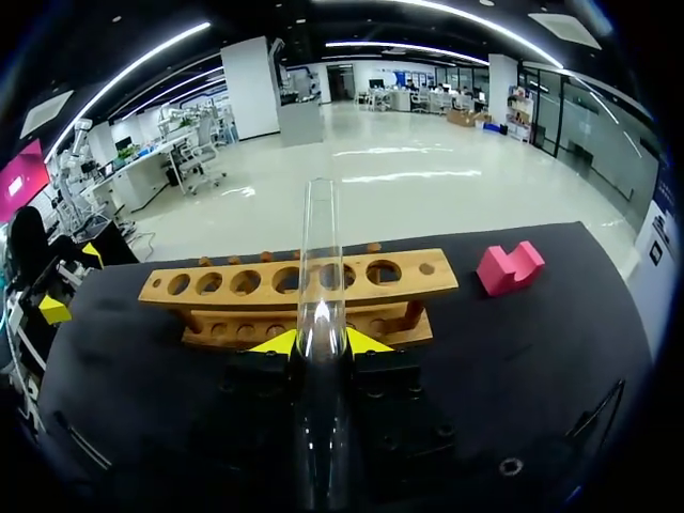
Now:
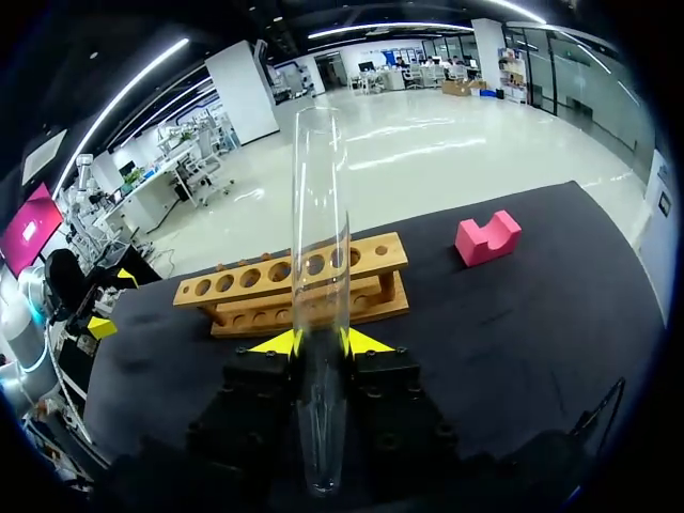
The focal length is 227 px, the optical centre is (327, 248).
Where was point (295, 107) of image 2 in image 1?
[300, 111]
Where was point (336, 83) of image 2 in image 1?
[342, 95]
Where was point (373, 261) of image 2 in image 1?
[418, 281]
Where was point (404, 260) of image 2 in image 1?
[455, 284]
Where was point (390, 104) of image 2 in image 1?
[393, 123]
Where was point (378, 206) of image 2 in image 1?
[369, 223]
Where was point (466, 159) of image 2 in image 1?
[462, 188]
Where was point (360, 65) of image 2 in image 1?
[370, 81]
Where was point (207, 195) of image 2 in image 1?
[197, 183]
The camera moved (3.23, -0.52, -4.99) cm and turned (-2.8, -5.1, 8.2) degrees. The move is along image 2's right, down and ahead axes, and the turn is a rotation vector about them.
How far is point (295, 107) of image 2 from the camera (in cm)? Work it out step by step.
Match in image 1: (300, 111)
Lens distortion: too large to triangulate
Depth: about 313.1 cm
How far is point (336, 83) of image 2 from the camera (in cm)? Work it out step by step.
Match in image 1: (342, 95)
Lens distortion: too large to triangulate
Depth: about 517.4 cm
